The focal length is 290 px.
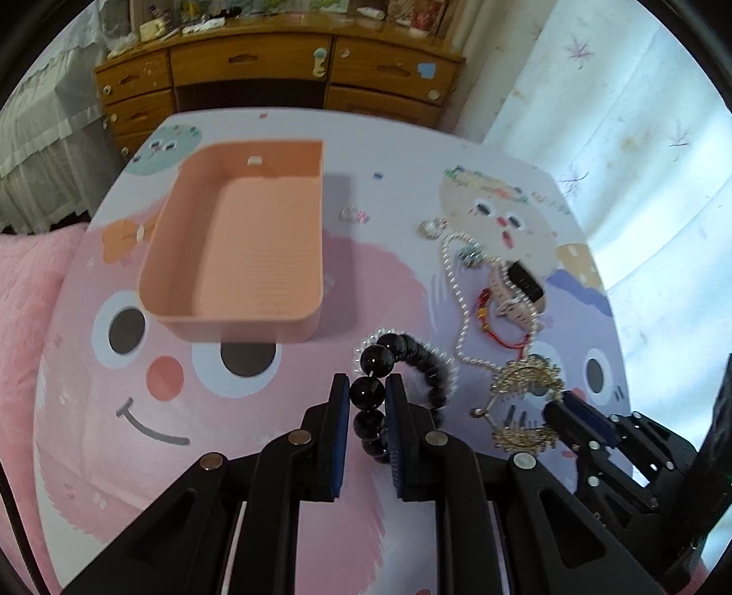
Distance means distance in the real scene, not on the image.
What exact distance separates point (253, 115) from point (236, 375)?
35.3cm

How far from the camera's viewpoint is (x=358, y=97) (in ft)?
2.237

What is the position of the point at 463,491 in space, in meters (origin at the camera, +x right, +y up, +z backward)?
(0.021, -0.042, -0.049)

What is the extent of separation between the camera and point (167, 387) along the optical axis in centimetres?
16.5

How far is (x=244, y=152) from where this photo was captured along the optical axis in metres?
0.233

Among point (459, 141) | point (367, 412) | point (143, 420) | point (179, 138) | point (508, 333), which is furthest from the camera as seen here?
point (459, 141)

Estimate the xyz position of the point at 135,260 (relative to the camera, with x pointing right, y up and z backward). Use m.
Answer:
(-0.212, 0.037, -0.202)

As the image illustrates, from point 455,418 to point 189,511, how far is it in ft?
0.631

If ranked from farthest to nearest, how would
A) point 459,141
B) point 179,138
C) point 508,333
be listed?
point 459,141 > point 179,138 > point 508,333

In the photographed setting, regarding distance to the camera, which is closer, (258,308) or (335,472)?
(335,472)

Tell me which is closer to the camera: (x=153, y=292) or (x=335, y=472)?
(x=335, y=472)

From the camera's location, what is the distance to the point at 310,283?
0.221 m

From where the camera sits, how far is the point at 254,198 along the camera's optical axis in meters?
0.251

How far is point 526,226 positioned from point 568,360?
174 millimetres

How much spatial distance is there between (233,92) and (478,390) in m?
0.951

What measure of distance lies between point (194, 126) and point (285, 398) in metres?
0.385

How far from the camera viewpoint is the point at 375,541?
144 millimetres

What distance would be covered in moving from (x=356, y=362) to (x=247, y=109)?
1.273ft

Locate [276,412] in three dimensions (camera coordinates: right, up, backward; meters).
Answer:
(-0.060, -0.077, -0.176)

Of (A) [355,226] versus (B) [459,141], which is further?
(B) [459,141]

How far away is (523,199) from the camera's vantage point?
0.347 metres

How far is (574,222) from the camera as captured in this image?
0.364 metres

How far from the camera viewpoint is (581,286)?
0.971 feet
